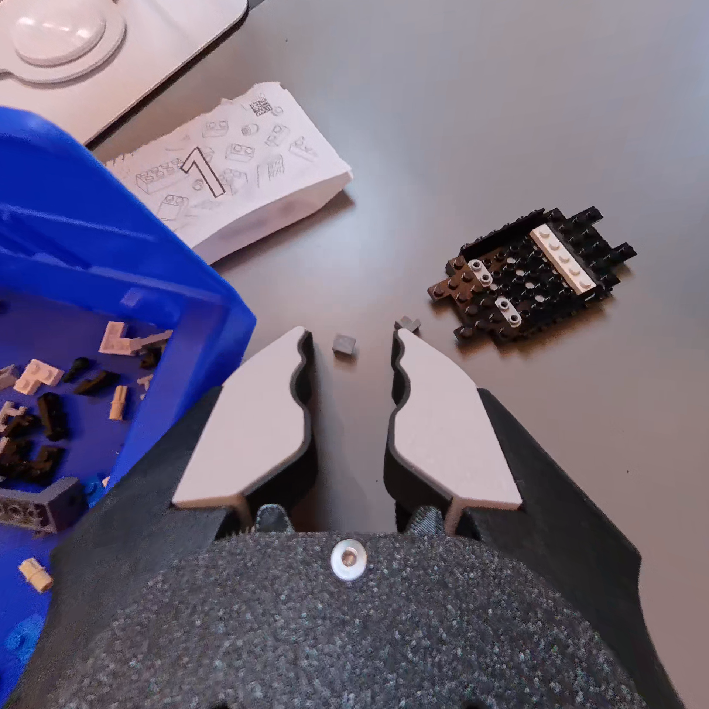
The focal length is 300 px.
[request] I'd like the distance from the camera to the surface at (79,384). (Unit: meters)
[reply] 0.146 m
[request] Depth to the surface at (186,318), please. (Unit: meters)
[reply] 0.101 m
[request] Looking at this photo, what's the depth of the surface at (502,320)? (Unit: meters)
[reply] 0.139 m
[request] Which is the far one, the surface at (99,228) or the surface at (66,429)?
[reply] the surface at (66,429)
